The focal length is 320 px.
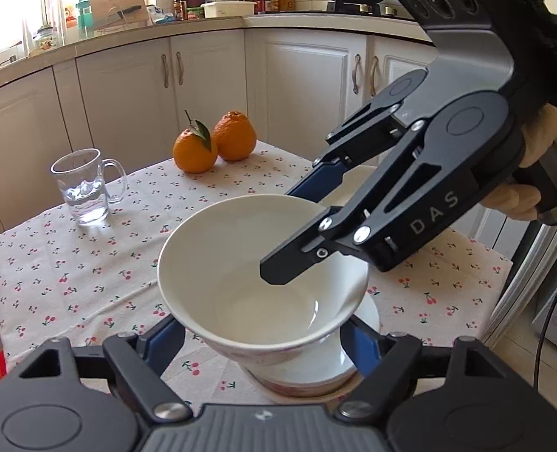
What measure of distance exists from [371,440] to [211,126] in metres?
1.465

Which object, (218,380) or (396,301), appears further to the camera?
(396,301)

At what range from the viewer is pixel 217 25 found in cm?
110.2

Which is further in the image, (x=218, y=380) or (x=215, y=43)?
(x=215, y=43)

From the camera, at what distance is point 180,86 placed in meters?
1.173

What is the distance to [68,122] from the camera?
0.907m

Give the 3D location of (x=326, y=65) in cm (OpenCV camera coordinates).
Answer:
(17.9, -58.8, 104.8)

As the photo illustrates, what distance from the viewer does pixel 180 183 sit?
20.18 inches

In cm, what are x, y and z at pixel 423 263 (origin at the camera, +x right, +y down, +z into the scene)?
(17.9, 4.5, 35.8)

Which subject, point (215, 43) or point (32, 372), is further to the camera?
point (215, 43)

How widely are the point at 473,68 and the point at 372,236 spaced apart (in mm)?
102

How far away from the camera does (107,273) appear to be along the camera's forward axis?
0.335m

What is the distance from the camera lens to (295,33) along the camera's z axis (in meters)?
1.067

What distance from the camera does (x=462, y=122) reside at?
10.3 cm

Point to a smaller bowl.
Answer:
(310, 376)

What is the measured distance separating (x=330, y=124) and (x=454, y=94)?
43.49 inches

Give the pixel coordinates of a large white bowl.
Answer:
(250, 272)

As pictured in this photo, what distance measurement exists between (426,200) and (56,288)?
39.1 cm

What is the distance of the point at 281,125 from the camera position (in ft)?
4.515
